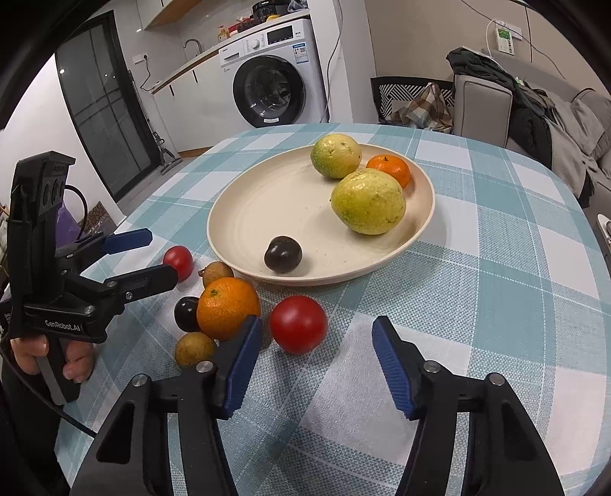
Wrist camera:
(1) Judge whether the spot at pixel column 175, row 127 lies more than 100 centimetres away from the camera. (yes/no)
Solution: Yes
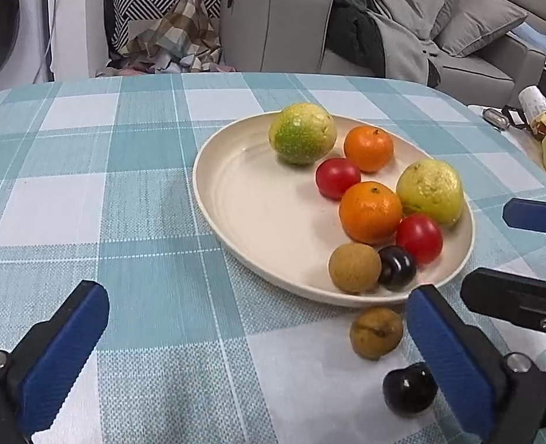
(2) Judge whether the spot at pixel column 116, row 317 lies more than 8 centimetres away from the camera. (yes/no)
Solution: Yes
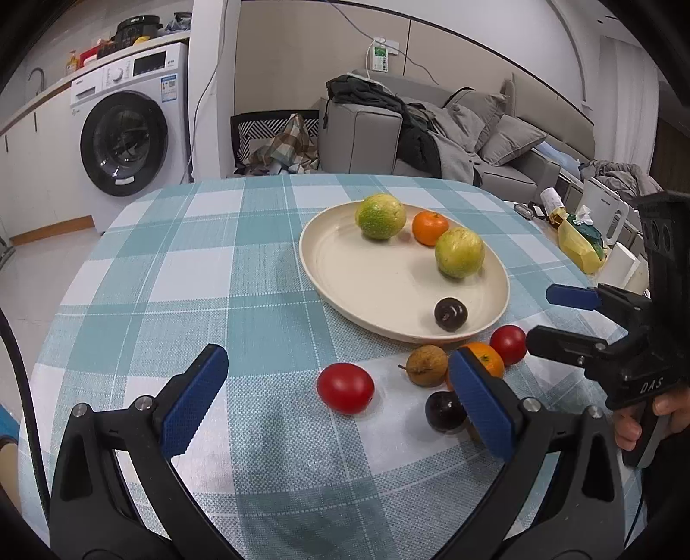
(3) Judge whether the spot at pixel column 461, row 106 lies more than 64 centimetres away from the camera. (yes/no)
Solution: Yes
